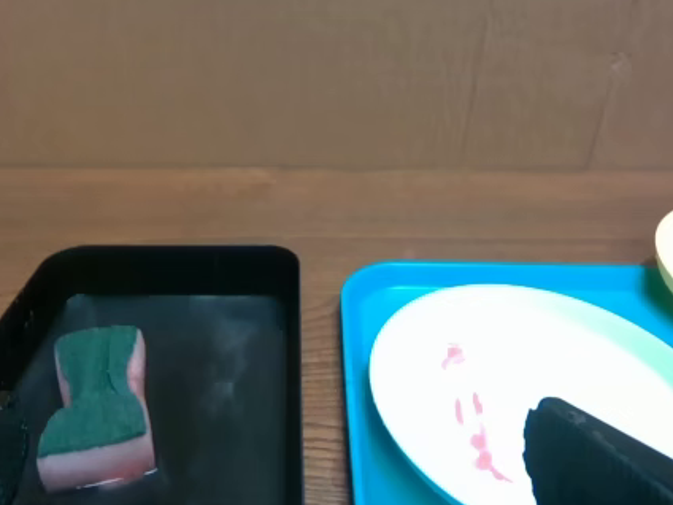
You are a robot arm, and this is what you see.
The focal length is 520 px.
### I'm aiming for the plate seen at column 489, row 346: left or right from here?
right

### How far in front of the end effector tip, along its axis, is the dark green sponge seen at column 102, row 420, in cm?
12.5 centimetres

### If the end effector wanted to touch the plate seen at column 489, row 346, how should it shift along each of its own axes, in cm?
right 14.0 centimetres, down 14.3 centimetres, forward 20.4 centimetres

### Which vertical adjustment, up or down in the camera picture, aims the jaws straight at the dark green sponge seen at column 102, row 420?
down

